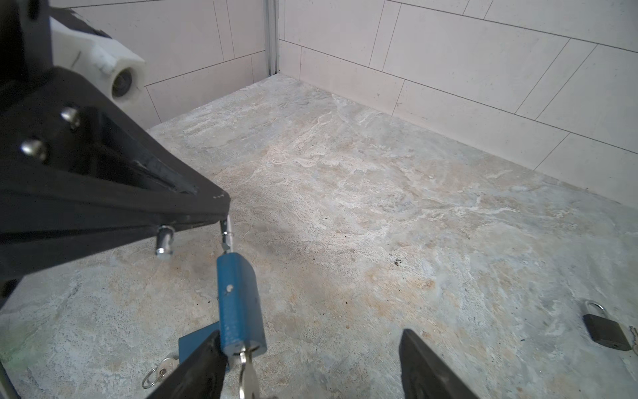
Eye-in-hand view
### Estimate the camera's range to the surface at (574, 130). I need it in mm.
approx. 432 millimeters

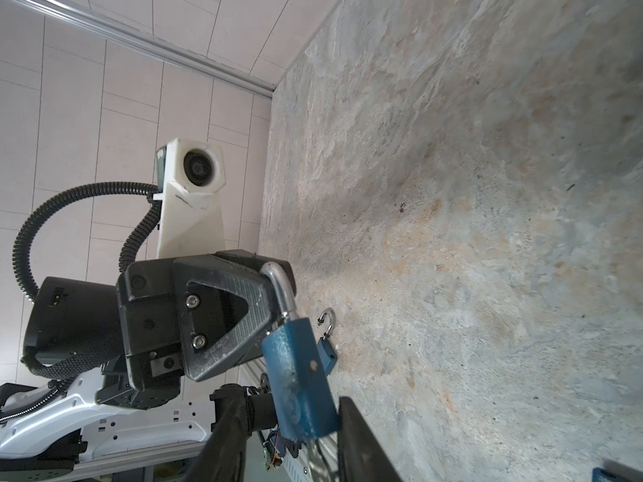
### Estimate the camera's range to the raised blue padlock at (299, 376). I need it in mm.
approx. 95 millimeters

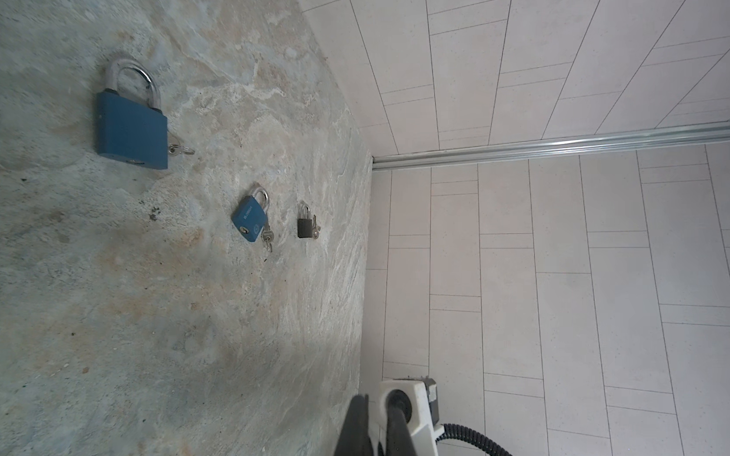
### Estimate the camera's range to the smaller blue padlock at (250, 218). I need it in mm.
approx. 328 millimeters

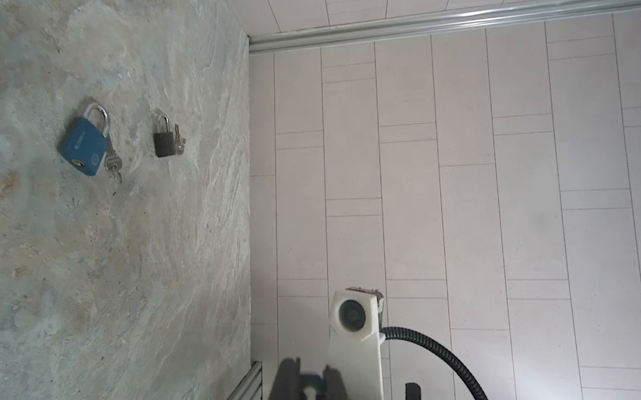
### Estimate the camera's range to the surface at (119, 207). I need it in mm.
approx. 344 millimeters

